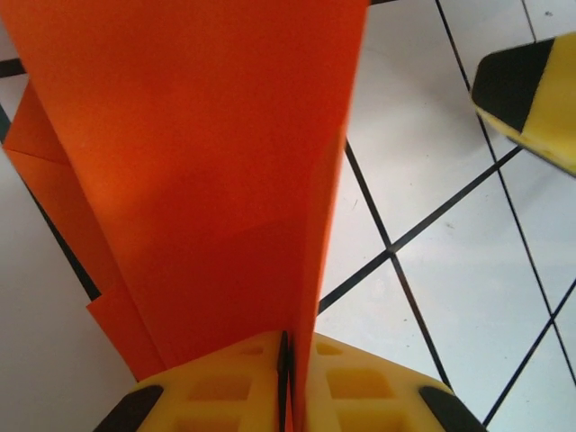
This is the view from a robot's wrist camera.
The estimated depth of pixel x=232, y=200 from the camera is 10 cm.
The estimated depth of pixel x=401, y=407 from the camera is 6 cm.
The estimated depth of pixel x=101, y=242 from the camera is 9 cm.
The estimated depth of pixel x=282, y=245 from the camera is 11 cm.
